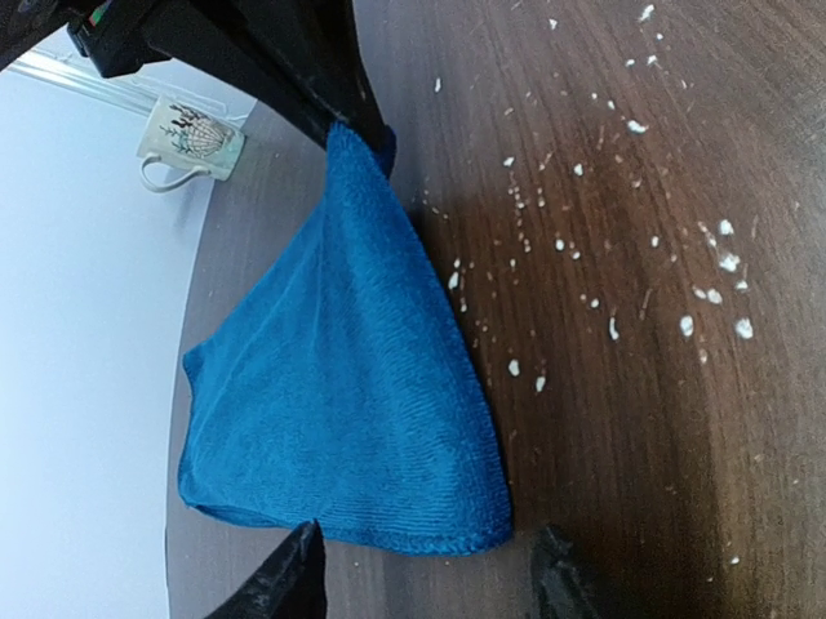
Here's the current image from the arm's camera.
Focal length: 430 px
### What's the horizontal offset of the blue towel near column 340, row 409 from the tool tip in this view? Reply in plain English.
With respect to the gripper tips, the lateral displacement of the blue towel near column 340, row 409 is 3.3 centimeters to the left.

### Measured only along the gripper's pointing direction, how far away from the fingertips is the blue towel near column 340, row 409? Reply in plain English.
Looking down the gripper's axis, the fingertips are behind the blue towel near column 340, row 409 by 6.8 centimeters.

